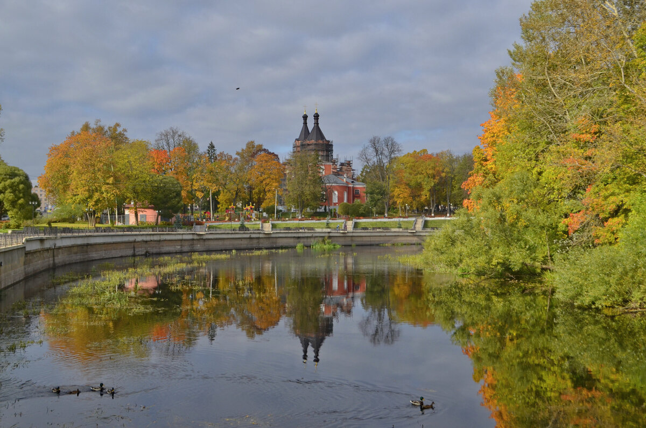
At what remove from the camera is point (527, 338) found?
17.6m

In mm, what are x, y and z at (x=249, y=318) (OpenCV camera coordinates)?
(-3098, 4426, 21266)

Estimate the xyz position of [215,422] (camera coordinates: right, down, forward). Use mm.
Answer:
(-2315, 4503, 10875)

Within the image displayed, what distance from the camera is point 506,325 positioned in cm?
1947

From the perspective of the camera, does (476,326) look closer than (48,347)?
No

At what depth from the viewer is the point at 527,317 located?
20.6 metres

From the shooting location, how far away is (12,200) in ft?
160

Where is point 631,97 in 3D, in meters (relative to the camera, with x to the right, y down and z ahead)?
(12.49, -4.71, 20.44)

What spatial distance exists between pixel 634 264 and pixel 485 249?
1150 cm

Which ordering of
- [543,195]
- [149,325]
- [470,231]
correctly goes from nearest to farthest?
[149,325] → [543,195] → [470,231]

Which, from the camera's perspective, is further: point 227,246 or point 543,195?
point 227,246

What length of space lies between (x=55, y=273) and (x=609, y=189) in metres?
33.0

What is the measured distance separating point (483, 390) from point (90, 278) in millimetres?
26714

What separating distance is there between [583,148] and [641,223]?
18.7 ft

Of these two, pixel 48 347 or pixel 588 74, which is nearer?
pixel 48 347

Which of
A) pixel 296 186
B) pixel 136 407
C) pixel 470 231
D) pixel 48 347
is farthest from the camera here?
pixel 296 186

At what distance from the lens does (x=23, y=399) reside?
11.9 metres

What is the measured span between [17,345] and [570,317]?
2000 centimetres

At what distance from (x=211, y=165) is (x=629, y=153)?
62850mm

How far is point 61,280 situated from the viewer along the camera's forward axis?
3080 cm

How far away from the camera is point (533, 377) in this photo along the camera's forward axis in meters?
13.7

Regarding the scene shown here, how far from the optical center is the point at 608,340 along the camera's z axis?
54.4 ft

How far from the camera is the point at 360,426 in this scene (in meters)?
10.8
